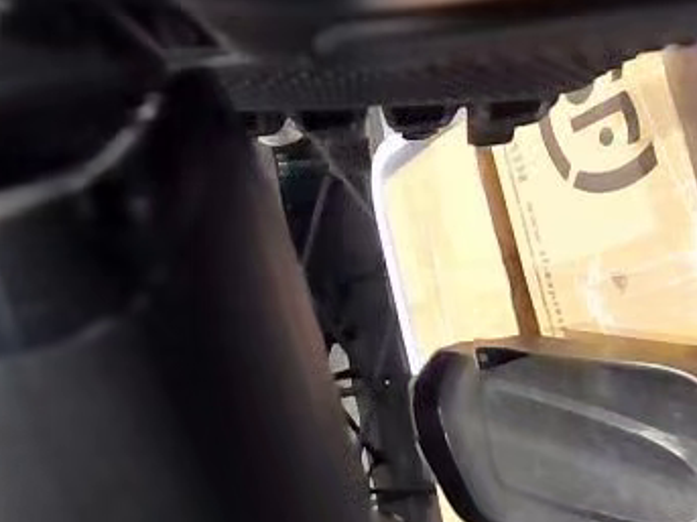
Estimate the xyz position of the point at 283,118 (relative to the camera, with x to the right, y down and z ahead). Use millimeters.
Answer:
(-10, -22, 94)

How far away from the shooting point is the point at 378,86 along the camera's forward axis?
75 mm

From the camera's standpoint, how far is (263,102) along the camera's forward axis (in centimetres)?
7.9

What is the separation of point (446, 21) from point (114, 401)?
4.5 centimetres

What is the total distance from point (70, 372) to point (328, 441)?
32mm

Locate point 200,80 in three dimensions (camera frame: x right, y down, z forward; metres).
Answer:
(-0.015, -0.018, 0.062)

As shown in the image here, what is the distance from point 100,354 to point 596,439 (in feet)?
0.905

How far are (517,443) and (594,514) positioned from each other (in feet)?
0.171

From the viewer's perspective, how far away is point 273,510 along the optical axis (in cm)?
6.3

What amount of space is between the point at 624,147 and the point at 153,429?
241mm

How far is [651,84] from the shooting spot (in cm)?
23.2

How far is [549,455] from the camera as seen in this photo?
312mm

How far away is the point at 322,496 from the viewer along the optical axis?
6.9 cm

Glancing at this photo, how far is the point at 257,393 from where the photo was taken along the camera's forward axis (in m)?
0.062

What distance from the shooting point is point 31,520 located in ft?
0.177

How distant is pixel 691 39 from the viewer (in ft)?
0.218

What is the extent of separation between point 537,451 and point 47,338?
1.013 feet

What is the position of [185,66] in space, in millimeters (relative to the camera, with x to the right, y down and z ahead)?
(-16, -19, 61)
